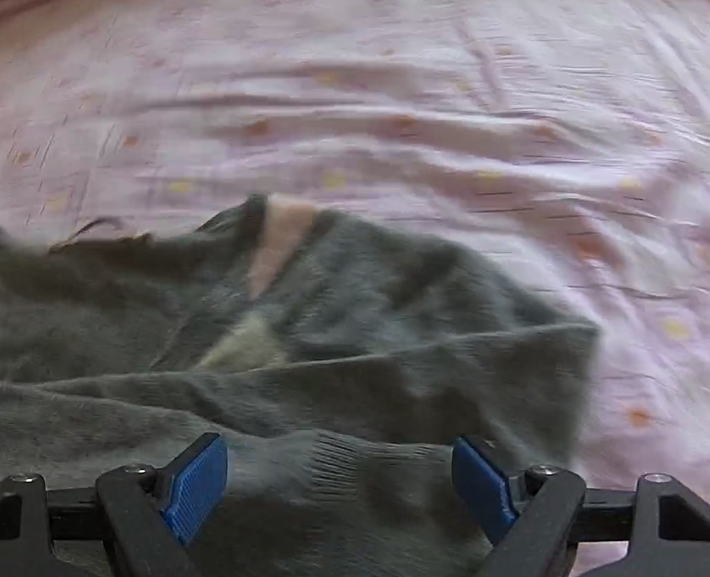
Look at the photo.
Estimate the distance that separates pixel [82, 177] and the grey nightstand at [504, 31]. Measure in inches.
Can't see any grey nightstand
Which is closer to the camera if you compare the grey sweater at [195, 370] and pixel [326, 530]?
Pixel [326, 530]
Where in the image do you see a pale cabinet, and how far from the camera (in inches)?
Not found
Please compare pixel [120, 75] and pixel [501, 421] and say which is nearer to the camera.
Pixel [501, 421]
